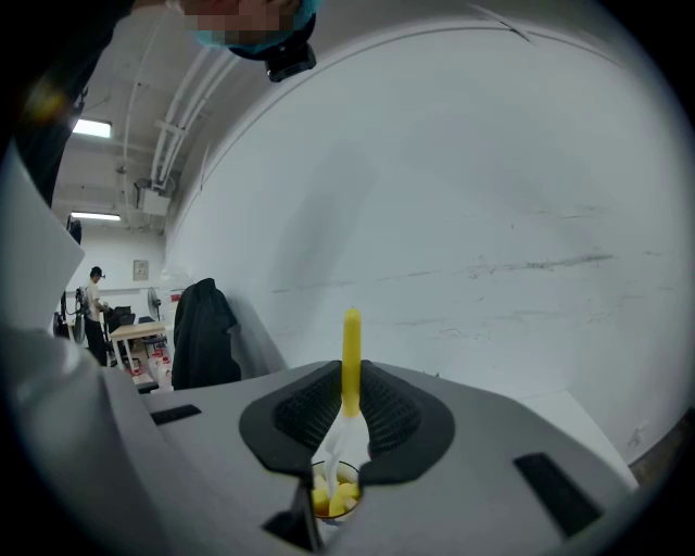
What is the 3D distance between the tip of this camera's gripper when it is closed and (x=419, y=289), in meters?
0.299

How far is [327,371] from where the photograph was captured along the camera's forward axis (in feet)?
0.304

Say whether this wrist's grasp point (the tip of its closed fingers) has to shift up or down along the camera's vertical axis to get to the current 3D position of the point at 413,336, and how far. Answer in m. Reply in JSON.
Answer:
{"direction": "down", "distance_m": 0.083}

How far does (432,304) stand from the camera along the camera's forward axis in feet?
1.120

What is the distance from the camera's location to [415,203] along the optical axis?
35.6cm

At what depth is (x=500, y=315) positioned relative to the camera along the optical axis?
273 mm

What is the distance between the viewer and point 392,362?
0.382m

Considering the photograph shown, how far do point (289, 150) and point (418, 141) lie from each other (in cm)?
51.5

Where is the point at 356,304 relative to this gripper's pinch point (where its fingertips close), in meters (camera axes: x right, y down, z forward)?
(0.024, 0.016, 0.319)

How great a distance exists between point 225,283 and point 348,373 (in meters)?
0.969

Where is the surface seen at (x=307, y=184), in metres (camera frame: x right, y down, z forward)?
(-0.144, -0.321, 0.506)

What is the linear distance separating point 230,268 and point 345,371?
0.901m

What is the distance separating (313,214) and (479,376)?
62.7 cm

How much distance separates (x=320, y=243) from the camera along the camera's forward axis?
47.7cm

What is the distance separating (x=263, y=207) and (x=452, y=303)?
0.746 m

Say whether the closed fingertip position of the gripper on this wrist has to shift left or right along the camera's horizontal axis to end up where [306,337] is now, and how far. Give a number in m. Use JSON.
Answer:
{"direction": "left", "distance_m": 0.134}

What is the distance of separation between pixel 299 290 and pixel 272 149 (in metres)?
0.690

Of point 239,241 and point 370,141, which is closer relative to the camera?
point 370,141

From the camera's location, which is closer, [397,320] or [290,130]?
[397,320]

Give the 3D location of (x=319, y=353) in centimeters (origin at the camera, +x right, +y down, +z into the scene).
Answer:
(-9.5, 23.5, 48.4)

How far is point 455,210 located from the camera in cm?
31.5

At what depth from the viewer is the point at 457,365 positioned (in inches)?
12.23

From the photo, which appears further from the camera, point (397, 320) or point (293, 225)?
point (293, 225)

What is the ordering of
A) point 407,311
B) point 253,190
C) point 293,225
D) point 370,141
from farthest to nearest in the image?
point 253,190 → point 293,225 → point 370,141 → point 407,311

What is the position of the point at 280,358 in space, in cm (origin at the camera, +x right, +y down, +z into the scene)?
(-26.9, 31.2, 57.2)

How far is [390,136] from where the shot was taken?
37.5 centimetres

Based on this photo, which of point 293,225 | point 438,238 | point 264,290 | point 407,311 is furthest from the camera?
point 264,290
